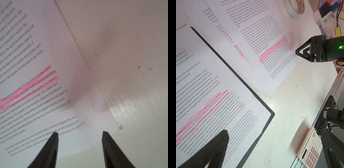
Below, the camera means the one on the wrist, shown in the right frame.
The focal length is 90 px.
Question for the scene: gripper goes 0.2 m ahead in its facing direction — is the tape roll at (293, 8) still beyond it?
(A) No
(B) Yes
(B)

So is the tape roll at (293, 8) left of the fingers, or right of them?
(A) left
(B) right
(B)

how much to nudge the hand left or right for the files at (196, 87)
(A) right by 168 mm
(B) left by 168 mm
(B)

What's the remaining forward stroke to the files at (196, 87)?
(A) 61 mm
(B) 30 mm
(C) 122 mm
(C)

